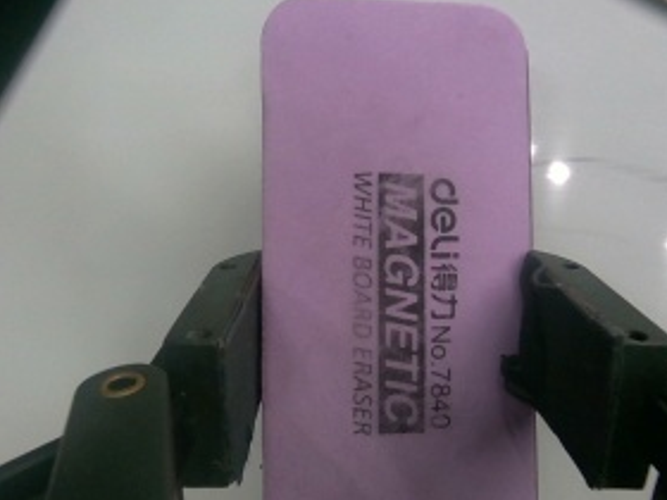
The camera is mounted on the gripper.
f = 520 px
The offset in depth of point (22, 367) relative to point (496, 122) is 19 cm.
The depth of point (267, 286) is 9 cm.
The purple eraser seen at (396, 251) appears at a camera distance of 9 cm.
The Euclidean distance from point (489, 282) to point (267, 286) measures 4 cm.
Relative to the camera, point (332, 217) sits at a depth of 9 cm.
